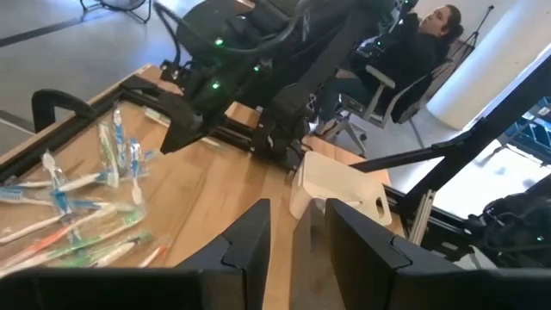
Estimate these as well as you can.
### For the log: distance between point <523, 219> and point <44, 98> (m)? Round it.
Straight line: 1.05 m.

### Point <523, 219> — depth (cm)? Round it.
It's about 65 cm away.

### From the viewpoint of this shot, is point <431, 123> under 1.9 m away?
no

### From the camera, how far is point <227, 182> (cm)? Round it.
56 cm or so.

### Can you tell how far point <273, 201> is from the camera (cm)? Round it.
58 cm, roughly.

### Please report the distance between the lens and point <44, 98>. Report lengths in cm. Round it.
Point <44, 98> sits about 50 cm away.

